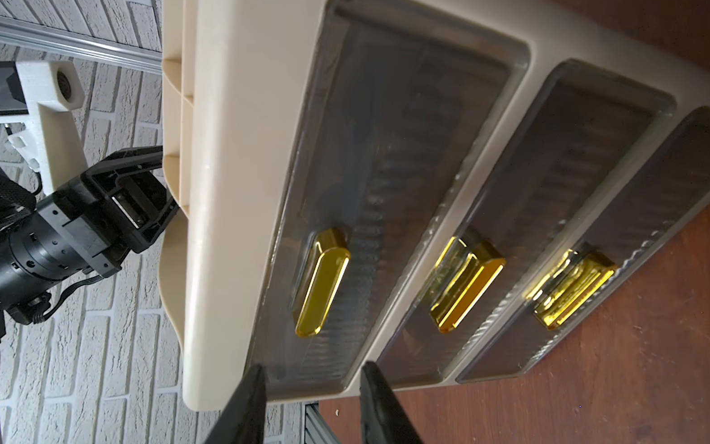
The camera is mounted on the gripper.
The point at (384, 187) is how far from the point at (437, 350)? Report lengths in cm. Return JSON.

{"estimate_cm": 12.0}

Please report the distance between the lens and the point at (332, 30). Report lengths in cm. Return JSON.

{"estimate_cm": 7.8}

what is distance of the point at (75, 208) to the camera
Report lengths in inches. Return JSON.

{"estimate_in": 7.7}

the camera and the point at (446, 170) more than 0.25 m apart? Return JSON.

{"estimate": false}

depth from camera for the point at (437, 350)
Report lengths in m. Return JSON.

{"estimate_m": 0.190}

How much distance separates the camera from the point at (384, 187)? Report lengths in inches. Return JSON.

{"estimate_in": 4.4}

